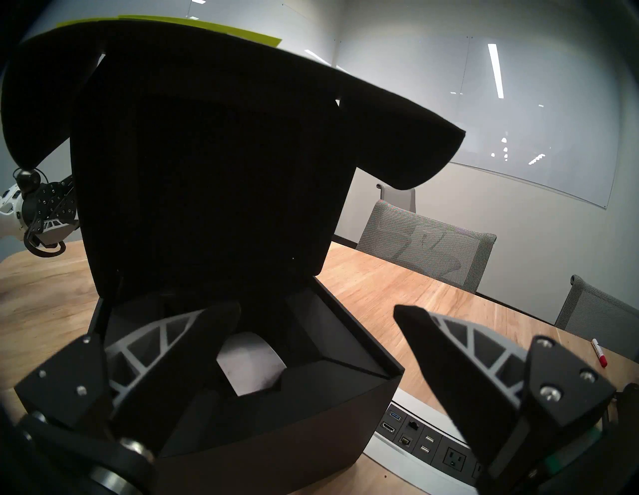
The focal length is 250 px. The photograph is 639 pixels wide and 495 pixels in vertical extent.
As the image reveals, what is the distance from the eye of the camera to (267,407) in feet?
0.464

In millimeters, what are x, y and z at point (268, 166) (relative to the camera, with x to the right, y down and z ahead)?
(-46, -73, 234)

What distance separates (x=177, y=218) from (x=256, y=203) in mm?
78

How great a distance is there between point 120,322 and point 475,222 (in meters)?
2.499

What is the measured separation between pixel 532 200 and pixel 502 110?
2.634 feet

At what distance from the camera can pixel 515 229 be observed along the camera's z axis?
1867mm

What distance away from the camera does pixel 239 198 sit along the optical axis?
0.779 feet

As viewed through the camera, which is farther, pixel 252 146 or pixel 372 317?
pixel 372 317

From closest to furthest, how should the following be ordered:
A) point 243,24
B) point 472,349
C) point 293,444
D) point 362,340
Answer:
point 472,349 → point 293,444 → point 362,340 → point 243,24

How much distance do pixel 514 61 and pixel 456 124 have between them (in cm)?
77.3

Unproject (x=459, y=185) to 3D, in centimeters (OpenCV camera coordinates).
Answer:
(132.0, -50.4, 211.8)

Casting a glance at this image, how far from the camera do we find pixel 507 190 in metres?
1.869

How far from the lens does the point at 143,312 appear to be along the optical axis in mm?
194

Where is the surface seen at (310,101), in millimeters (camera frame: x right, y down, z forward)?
(-5, -127, 212)

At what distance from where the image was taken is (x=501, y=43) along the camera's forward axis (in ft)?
5.316

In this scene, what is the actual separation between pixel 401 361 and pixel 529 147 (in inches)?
90.41

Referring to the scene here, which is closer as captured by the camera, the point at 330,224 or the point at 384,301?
the point at 330,224

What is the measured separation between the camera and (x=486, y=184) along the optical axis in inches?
77.41

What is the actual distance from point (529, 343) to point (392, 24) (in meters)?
3.083

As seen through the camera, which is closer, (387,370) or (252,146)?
(387,370)

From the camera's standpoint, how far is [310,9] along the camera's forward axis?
2149mm

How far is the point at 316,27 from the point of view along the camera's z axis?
2300 millimetres

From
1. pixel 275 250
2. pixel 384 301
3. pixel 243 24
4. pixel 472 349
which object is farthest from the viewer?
pixel 243 24
